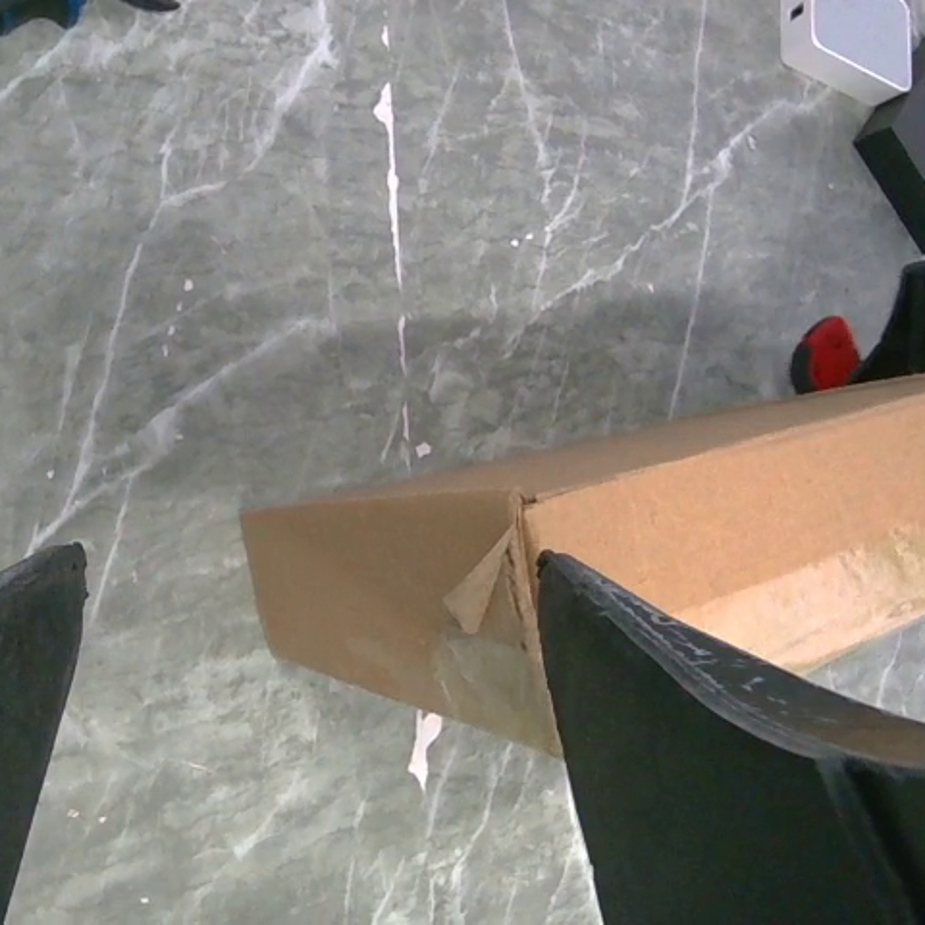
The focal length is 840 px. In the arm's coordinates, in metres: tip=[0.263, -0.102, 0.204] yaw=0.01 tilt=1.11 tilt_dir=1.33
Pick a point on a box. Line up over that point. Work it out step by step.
Box: pixel (802, 519)
Spot straight below the gripper: (102, 584)
Offset right in the image ~ 0.145 m
Offset up in the image ~ 0.017 m
Image right, in the arm's axes = (cos(yaw), sin(yaw)) = (cos(0.01), sin(0.01)) = (1.000, 0.010)
Image up, in the arm's axes = (-sin(yaw), cos(yaw)) = (-0.010, 1.000)
Move = offset right * image right + offset up * image up = 0.145 * (1.000, 0.010) + 0.017 * (-0.010, 1.000) = (0.145, 0.018) m
Goal = tip + move = (0.263, -0.102) + (0.145, 0.018) = (0.408, -0.084) m
Distance to move = sqrt(0.145**2 + 0.018**2) = 0.146 m
Lined up to begin with (within 0.02 m)? 0.146 >= 0.02, so no
